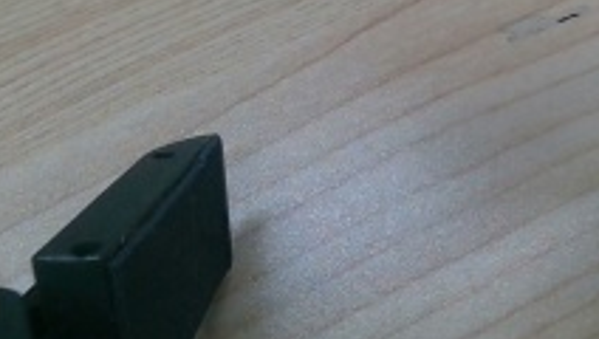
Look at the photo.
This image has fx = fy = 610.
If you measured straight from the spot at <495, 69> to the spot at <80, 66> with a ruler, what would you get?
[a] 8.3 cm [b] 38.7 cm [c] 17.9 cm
a
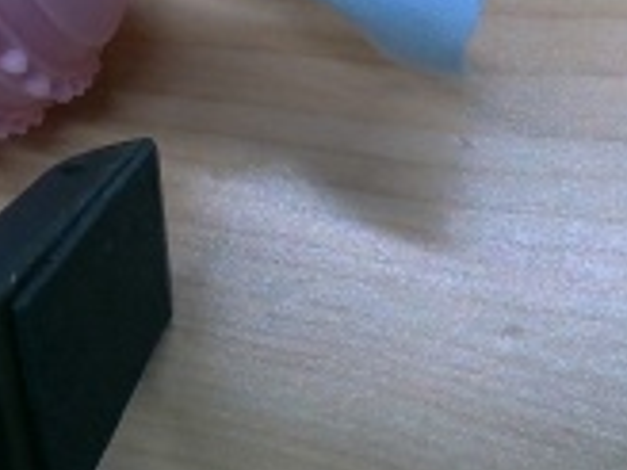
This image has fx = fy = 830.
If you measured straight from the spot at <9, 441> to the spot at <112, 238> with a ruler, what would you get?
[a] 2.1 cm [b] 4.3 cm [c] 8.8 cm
a
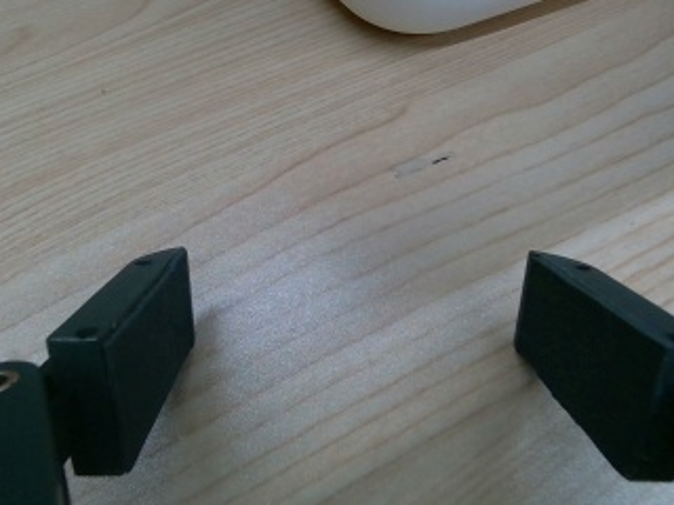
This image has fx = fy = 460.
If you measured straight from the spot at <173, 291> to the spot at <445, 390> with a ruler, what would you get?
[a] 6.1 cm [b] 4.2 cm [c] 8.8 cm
a
